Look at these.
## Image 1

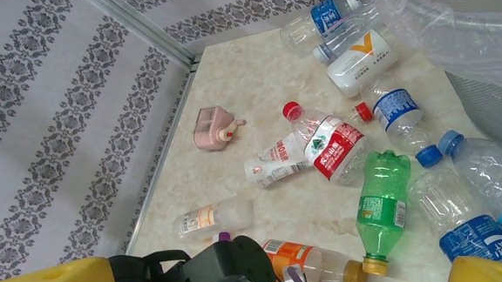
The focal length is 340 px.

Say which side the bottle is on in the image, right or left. right
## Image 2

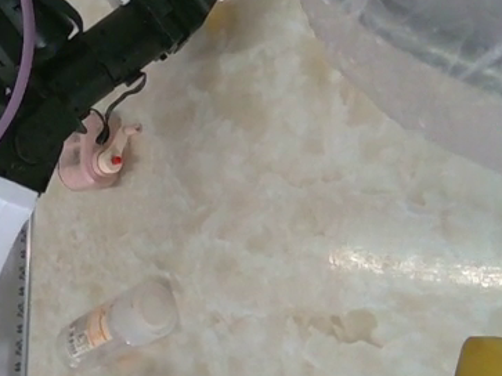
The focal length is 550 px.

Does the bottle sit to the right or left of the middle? left
